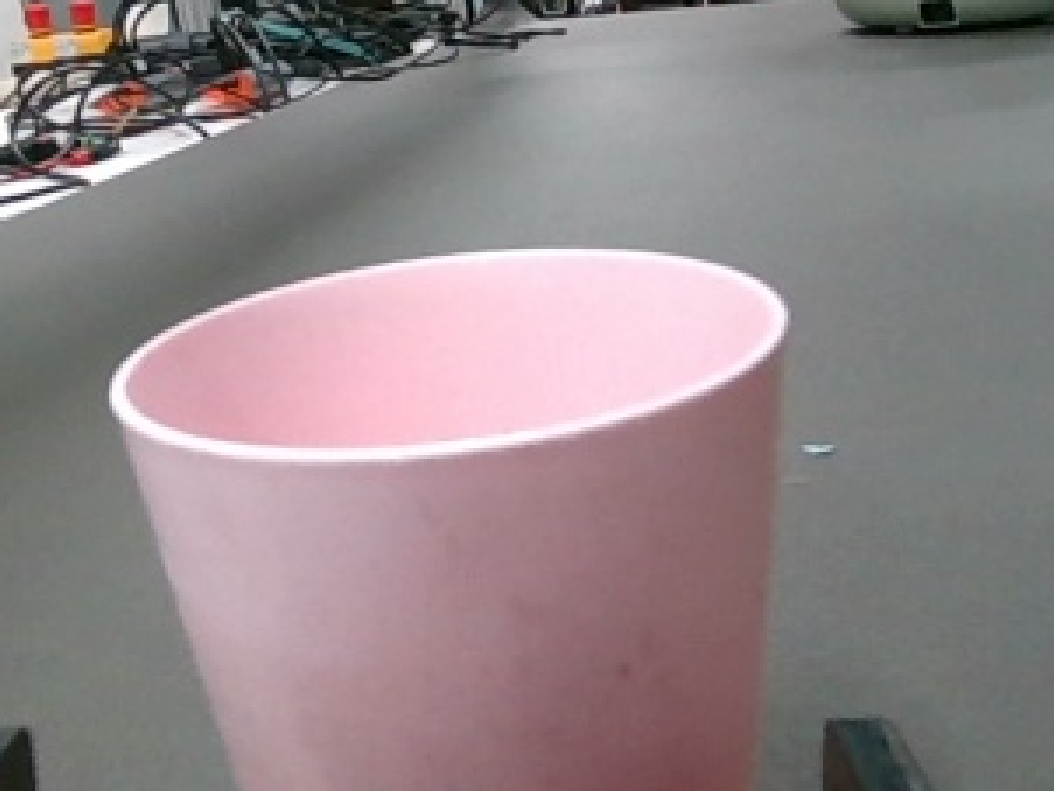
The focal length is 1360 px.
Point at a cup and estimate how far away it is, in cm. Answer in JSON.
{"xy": [456, 491], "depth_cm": 12.2}
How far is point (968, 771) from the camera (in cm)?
19.7
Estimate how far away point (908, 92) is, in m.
0.871
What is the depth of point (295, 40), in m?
1.447
